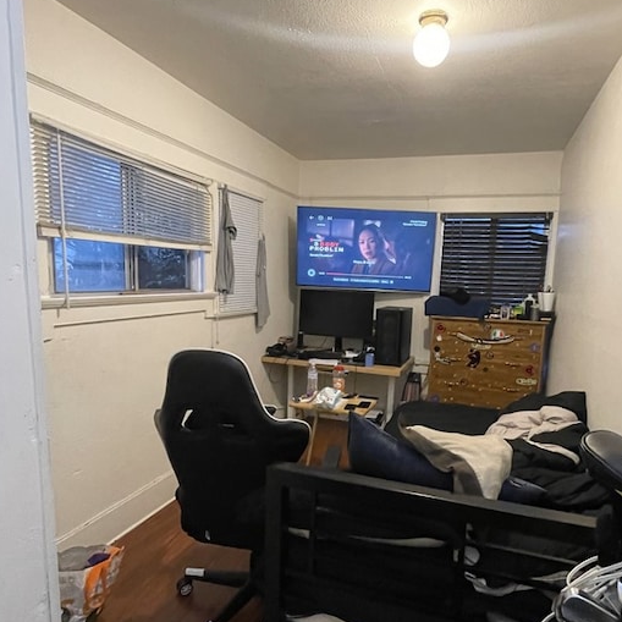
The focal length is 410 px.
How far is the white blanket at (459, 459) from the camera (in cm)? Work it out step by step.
Edge pixels: (401, 435), (512, 448)
True span ≈ 31.1 cm
Apparent span = √((512 − 401)² + (448 − 435)²) = 112 px
Depth = focal length × true span ÷ apparent span = 410 × 31.1 ÷ 112 = 113.8 cm
